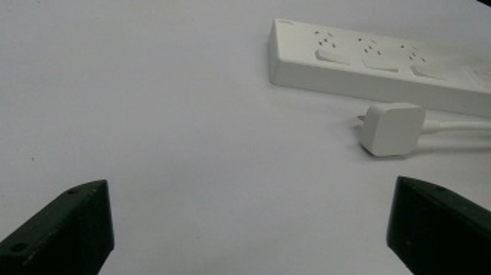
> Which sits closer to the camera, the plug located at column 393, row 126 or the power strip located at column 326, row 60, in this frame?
the plug
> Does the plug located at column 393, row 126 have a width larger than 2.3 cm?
yes
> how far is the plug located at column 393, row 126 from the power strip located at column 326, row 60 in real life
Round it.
9 cm
